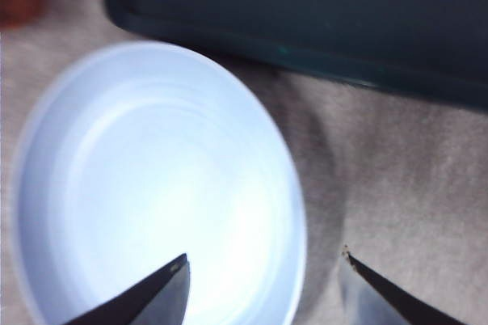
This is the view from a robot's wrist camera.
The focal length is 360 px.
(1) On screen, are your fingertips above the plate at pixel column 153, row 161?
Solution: No.
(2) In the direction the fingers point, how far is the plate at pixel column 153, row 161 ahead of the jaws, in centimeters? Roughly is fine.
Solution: The plate at pixel column 153, row 161: 10 cm.
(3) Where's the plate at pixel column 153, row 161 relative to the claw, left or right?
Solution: I'm going with left.
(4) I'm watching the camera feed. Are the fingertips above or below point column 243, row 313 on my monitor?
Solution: In the camera image, the fingertips are above point column 243, row 313.
